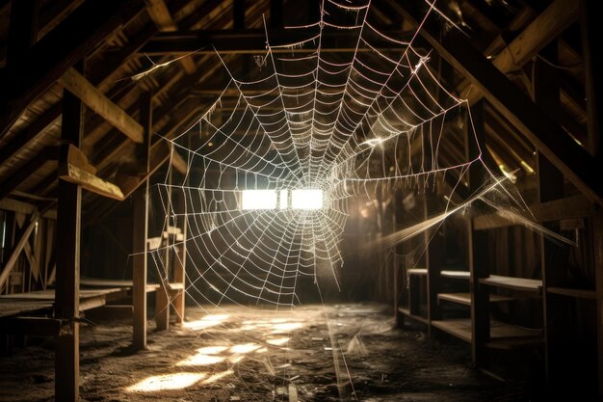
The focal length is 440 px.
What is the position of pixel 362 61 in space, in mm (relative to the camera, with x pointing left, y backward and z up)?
(-1253, -8938, 2860)

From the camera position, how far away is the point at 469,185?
5.91 m

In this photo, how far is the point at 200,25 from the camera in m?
6.98

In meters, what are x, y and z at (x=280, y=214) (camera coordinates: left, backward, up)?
(0.68, -14.35, -0.44)

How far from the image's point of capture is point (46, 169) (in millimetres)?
7668

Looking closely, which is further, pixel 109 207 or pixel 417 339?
pixel 109 207

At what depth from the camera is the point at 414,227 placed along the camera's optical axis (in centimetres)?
835

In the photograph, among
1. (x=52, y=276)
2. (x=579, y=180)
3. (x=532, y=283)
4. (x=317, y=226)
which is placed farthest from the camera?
(x=317, y=226)

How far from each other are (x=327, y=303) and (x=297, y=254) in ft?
6.91

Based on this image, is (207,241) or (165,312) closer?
(165,312)

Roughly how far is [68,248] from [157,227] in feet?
27.6

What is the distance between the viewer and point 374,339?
7793 millimetres

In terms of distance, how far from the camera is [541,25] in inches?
157

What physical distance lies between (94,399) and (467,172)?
533 cm

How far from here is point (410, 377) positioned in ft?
17.9

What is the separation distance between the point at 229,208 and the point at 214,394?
952 centimetres

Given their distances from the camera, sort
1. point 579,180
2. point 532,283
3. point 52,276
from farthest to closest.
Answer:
point 52,276 → point 532,283 → point 579,180

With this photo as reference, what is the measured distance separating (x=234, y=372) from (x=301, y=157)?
7.75 meters

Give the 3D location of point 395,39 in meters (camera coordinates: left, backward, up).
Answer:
(-1.25, -5.80, 2.15)

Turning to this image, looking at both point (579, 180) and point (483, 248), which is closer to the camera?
point (579, 180)

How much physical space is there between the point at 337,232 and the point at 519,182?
6.94m

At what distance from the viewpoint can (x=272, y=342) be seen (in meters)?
7.45

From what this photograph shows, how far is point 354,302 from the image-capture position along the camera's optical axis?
13.6m
